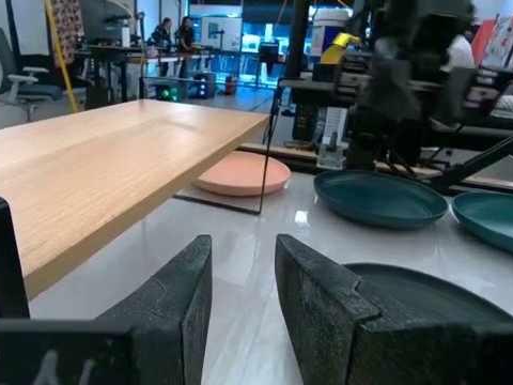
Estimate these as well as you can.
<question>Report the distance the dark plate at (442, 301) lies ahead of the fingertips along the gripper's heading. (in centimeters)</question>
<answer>18</answer>
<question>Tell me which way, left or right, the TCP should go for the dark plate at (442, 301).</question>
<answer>right</answer>
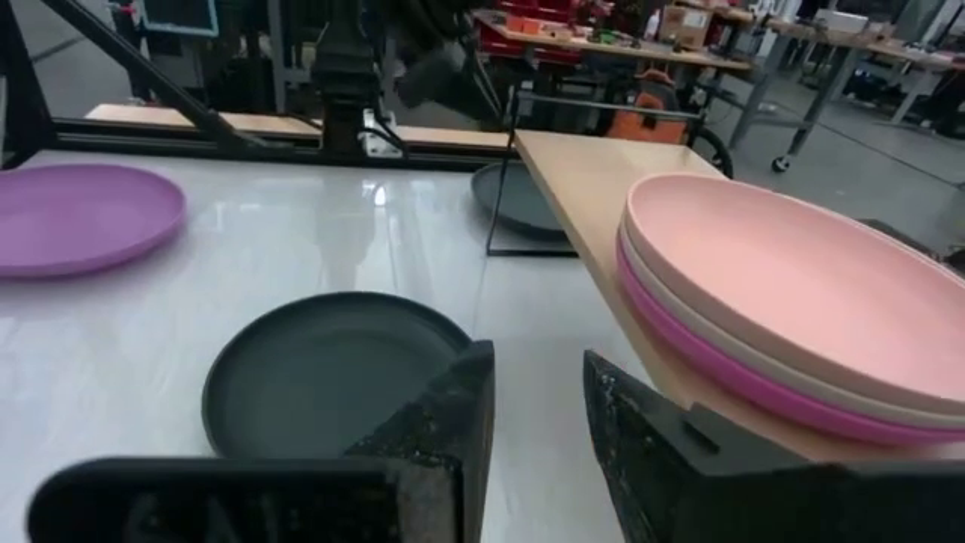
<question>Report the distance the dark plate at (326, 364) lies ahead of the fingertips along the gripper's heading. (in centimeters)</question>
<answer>23</answer>
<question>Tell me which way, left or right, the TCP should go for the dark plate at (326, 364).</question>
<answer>left</answer>
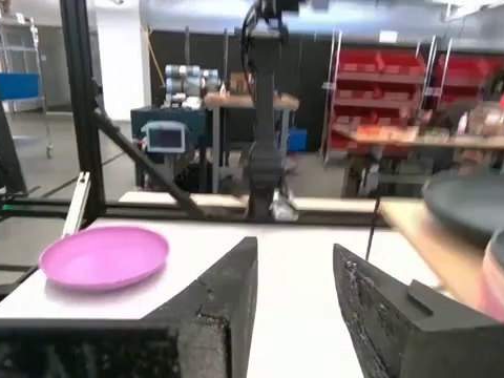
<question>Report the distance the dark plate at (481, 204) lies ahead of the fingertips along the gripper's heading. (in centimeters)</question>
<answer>29</answer>
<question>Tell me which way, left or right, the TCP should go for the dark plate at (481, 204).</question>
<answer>right</answer>
